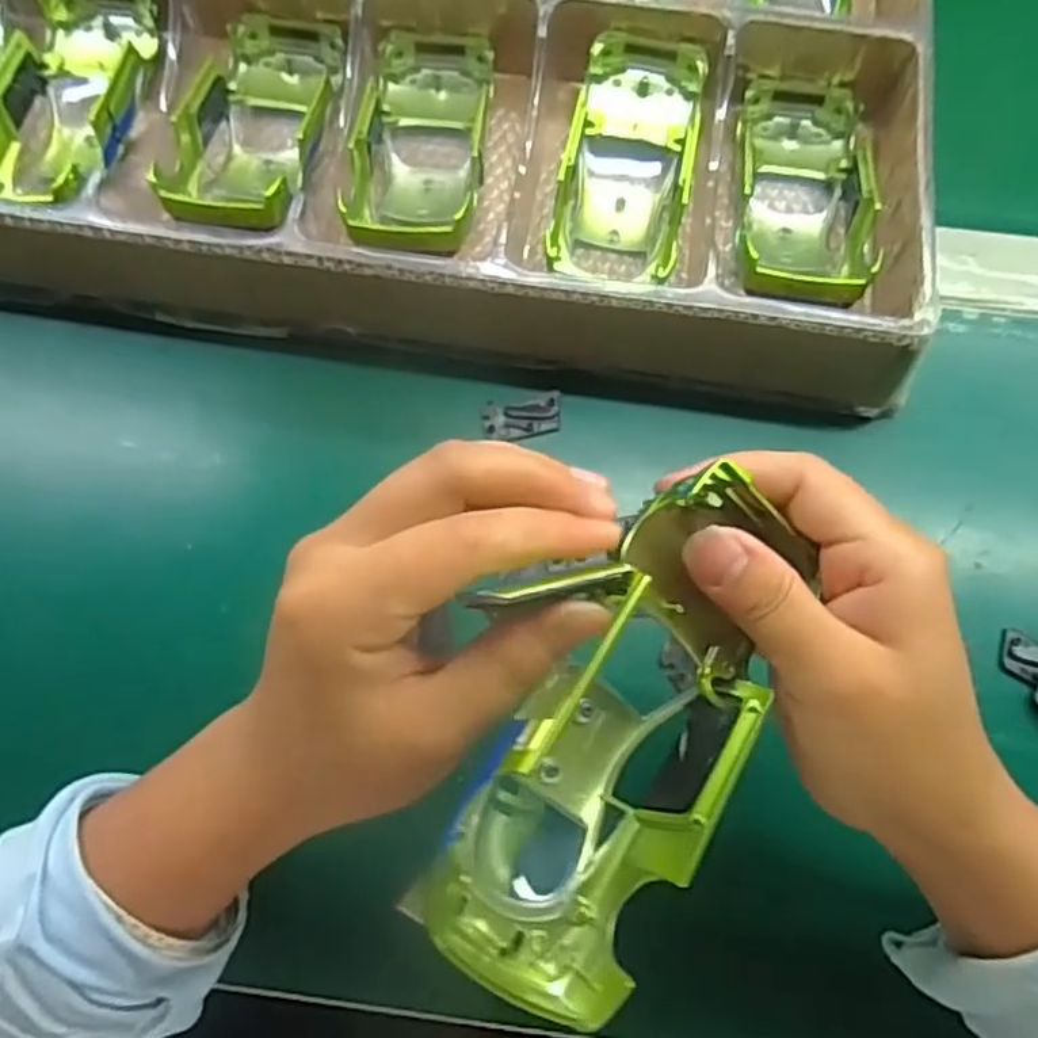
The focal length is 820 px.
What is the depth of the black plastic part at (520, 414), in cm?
34.4
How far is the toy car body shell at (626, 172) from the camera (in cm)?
36.0
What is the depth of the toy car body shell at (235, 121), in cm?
36.5
